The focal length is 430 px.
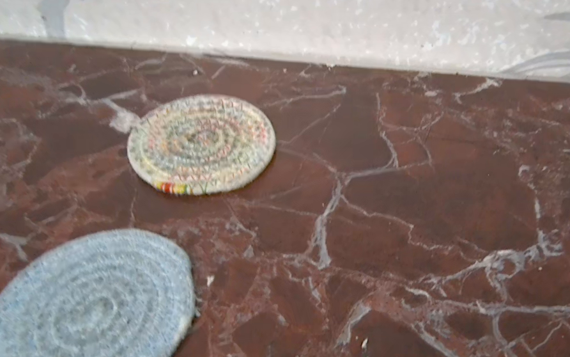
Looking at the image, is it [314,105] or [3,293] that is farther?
[314,105]

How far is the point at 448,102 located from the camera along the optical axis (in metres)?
0.394

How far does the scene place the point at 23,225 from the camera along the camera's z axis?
317 millimetres

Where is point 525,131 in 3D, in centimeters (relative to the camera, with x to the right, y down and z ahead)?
(21.8, -4.1, 36.3)

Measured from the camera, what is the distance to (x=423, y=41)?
460 mm

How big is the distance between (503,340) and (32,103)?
0.397m

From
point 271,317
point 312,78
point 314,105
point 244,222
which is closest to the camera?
point 271,317

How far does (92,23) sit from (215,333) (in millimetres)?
364

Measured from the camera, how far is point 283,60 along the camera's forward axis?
1.459ft

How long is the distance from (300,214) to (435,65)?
0.875ft

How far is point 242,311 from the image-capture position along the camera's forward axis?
26.1 centimetres

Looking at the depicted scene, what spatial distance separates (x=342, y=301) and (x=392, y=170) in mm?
119

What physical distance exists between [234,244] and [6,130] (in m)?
0.206

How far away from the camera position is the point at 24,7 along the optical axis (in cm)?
50.1

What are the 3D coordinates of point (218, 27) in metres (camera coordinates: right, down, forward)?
(-0.062, -0.143, 0.484)

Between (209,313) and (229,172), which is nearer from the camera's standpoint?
(209,313)

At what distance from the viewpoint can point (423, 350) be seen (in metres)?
0.234

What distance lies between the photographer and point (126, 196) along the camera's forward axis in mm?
331

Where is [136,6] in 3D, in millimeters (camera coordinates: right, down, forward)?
(-138, -155, 483)

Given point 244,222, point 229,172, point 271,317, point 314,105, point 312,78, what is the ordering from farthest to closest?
point 312,78, point 314,105, point 229,172, point 244,222, point 271,317

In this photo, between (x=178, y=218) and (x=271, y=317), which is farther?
(x=178, y=218)

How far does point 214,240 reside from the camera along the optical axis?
300mm
